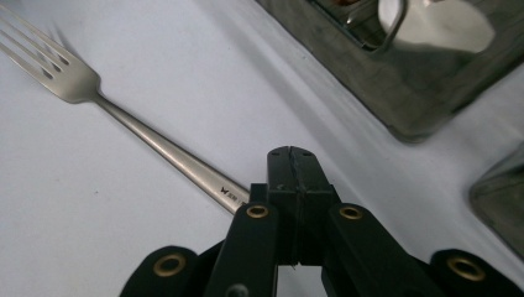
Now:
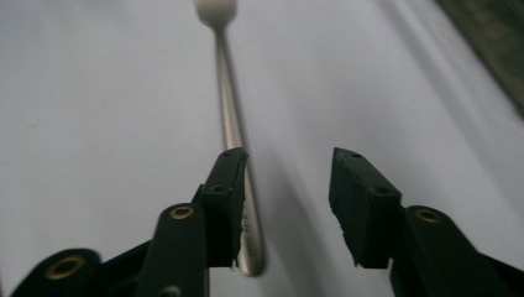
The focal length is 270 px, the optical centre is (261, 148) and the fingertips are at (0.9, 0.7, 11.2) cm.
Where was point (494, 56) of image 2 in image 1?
[357, 81]
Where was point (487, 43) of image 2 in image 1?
[348, 70]
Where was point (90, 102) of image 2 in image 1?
out of view
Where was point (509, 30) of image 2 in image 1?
[365, 56]
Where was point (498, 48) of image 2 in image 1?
[359, 73]
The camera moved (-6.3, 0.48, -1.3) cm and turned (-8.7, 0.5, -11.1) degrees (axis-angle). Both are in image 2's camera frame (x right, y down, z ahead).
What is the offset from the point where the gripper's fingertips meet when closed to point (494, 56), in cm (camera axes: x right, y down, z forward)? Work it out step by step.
Match in image 1: (357, 81)
Lens distortion: small
Corrected for the turn = (357, 81) rotated by (8.7, -0.5, 11.1) degrees = (374, 57)
Shift in x = 374 - 494 = -120 px
Pixels from centre = 374 - 261 = 113 px
Depth = (focal length * move right - pixels from centre * move ahead) / shift = (270 * (-6.3) - 113 * (-1.3)) / (-120) = (-1701 - (-146.9)) / (-120) = -1554.1 / (-120) = 13.0 cm
Right of the camera ≈ 11.4 cm
Down from the camera ≈ -4.5 cm
From the fingertips = (right, down, depth) - fingertips = (11.4, -4.5, 13.0) - (0.9, 0.7, 11.2) = (10.5, -5.2, 1.8) cm
If I closed now, would that point be between the fingertips? no
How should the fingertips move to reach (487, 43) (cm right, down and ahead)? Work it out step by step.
Match in image 1: (348, 70)
Lens distortion: small
Corrected for the turn = (348, 70) rotated by (8.7, -0.5, 11.1) degrees = (368, 43)
Shift in x = 368 - 487 = -119 px
Pixels from centre = 368 - 261 = 107 px
Depth = (focal length * move right - pixels from centre * move ahead) / shift = (270 * (-6.3) - 107 * (-1.3)) / (-119) = (-1701 - (-139.1)) / (-119) = -1561.9 / (-119) = 13.1 cm
Right of the camera = (x - centre x) * depth / focal length = (487 - 261) * 13.1 / 270 = 11.0 cm
Down from the camera = (y - centre y) * depth / focal length = (43 - 148) * 13.1 / 270 = -5.1 cm
From the fingertips = (right, down, depth) - fingertips = (11.0, -5.1, 13.1) - (0.9, 0.7, 11.2) = (10.1, -5.8, 1.9) cm
If I closed now, would that point be between the fingertips? no
